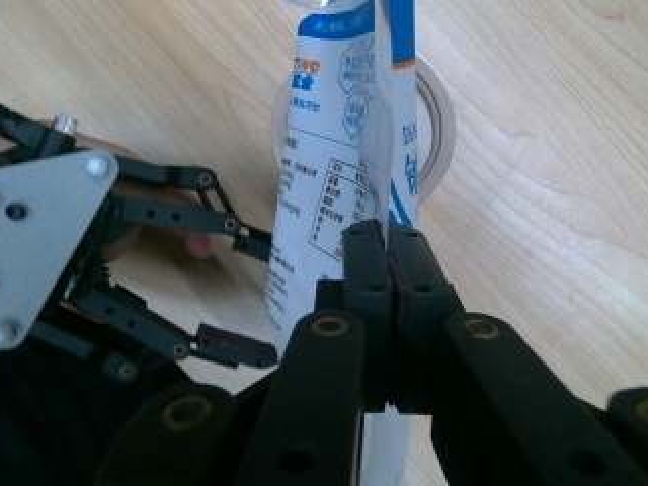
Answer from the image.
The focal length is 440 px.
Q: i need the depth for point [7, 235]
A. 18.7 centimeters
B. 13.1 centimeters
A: B
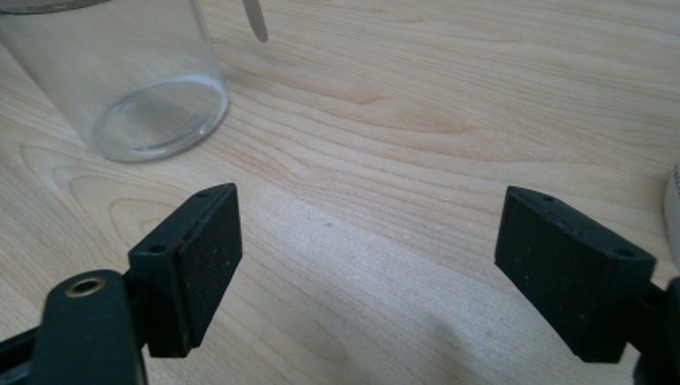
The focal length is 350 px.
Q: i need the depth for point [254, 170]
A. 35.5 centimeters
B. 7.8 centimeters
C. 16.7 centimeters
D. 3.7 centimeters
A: C
